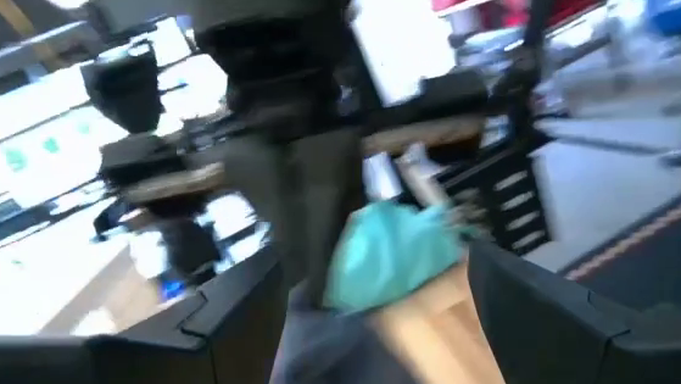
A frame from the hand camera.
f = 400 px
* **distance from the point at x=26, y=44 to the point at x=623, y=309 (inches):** 170.3
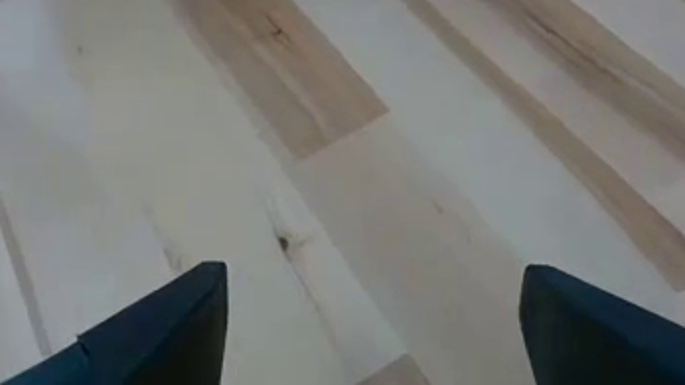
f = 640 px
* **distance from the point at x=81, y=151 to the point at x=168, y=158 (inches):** 1.3
